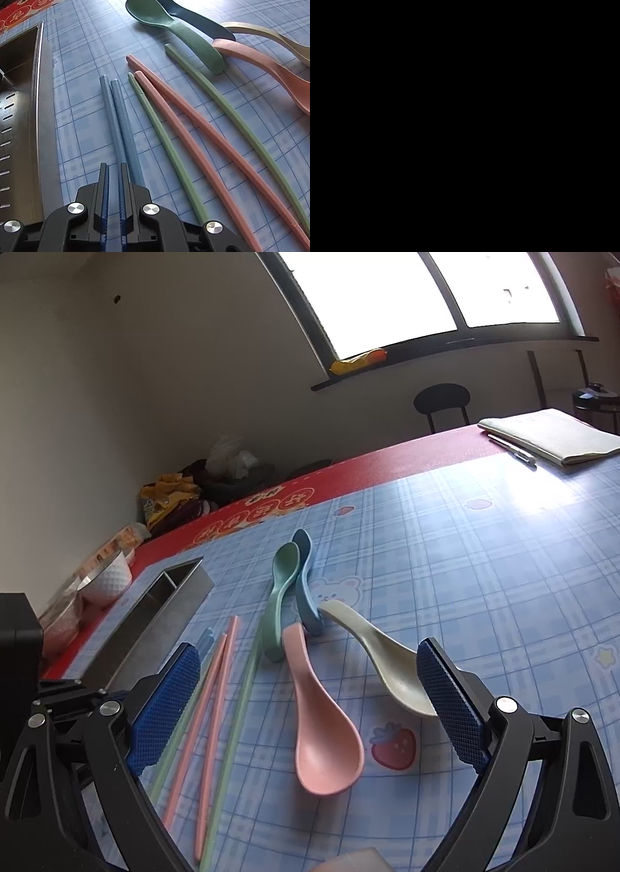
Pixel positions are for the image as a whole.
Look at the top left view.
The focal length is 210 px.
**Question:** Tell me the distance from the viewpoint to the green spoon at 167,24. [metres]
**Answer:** 0.186 m or so.

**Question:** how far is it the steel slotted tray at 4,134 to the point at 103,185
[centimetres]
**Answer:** Best guess: 14.0 cm.

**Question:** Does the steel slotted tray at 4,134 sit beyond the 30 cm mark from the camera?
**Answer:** no

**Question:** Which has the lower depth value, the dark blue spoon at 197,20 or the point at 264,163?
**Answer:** The point at 264,163 is the nearer one.

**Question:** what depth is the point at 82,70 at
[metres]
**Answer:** Depth: 0.192 m.

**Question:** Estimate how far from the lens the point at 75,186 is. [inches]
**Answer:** It's about 5.3 in away.

